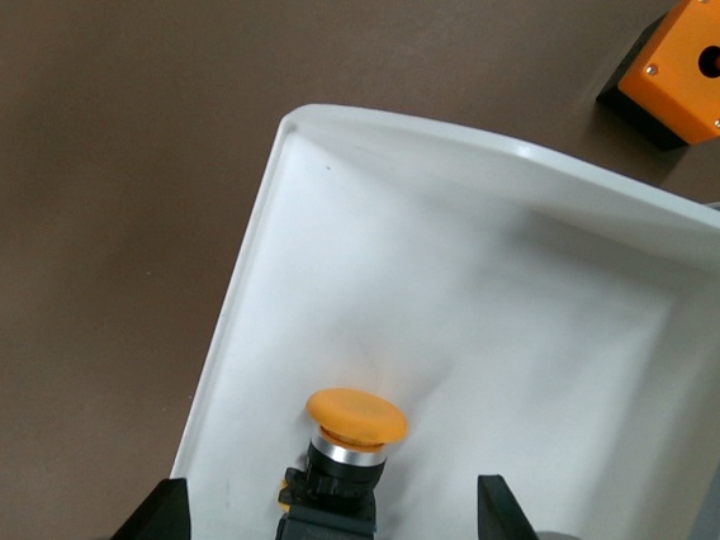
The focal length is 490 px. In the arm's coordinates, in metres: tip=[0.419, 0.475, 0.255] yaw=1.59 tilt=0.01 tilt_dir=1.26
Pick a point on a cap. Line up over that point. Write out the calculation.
Cap: at (356, 418)
Going straight down, the gripper lands at: (333, 476)
Offset right in the picture ≈ 0.008 m
Offset up in the picture ≈ 0.021 m
Picture right, in the arm's axes = (cos(yaw), sin(yaw)) = (cos(1.59), sin(1.59)) = (-0.019, 1.000)
Picture up, in the arm's axes = (-sin(yaw), cos(yaw)) = (-1.000, -0.019)
Move = offset right × picture right + offset up × picture up = 0.008 × (-0.019, 1.000) + 0.021 × (-1.000, -0.019) = (-0.021, 0.008) m
Target = tip + move = (0.419, 0.475) + (-0.021, 0.008) = (0.398, 0.483) m
Distance to move = √((-0.021)² + 0.008²) = 0.022 m
Already lined up (within 0.02 m)? 0.022 ≥ 0.02, so no
